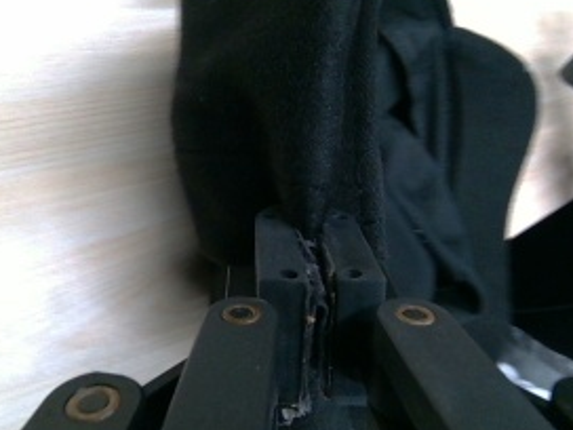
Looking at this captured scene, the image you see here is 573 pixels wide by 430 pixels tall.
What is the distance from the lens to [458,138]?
332 mm

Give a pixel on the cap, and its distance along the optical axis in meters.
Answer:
(312,106), 0.099 meters

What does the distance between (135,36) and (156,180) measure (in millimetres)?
60

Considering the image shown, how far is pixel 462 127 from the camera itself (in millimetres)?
332

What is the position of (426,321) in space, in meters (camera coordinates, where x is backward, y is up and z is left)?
(-0.073, -0.017, -0.022)

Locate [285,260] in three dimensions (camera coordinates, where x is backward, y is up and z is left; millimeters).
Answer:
(-90, -9, 0)

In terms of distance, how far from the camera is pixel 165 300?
20.3 cm

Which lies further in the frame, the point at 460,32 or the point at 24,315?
the point at 460,32

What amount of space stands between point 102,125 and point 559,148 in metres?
0.449

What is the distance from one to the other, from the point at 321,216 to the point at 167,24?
0.135 meters

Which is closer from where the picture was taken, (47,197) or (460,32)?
(47,197)

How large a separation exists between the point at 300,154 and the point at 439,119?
0.239 meters

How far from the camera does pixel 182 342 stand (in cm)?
21.0

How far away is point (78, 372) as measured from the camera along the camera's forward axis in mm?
180

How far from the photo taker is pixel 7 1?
0.156 metres

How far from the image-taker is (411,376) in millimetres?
61

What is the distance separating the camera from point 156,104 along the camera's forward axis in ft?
0.638

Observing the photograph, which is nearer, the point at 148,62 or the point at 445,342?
the point at 445,342
